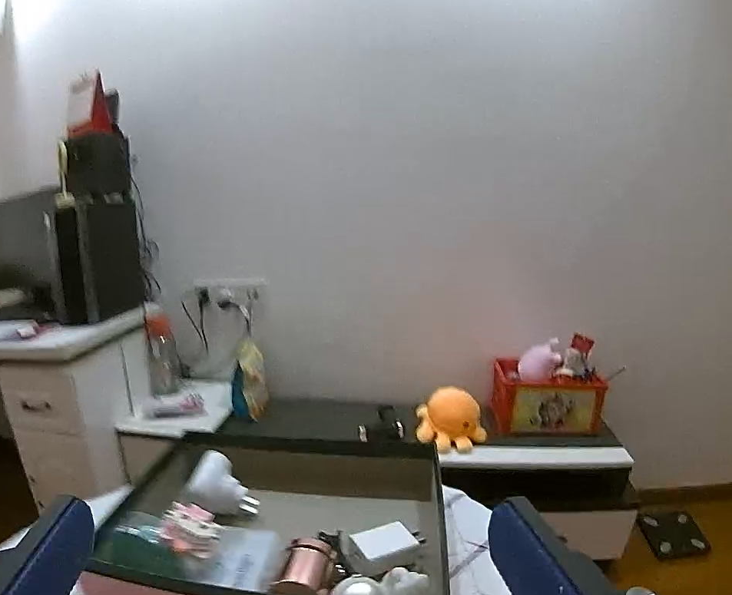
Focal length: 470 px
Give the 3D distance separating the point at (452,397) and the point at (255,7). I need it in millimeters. 1351 mm.
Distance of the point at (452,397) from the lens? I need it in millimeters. 1211 mm.
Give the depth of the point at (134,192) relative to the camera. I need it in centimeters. 142.7 cm.
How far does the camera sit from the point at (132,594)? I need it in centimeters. 25.9 cm.
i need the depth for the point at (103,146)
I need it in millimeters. 1206 mm.
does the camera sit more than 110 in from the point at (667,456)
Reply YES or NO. NO.
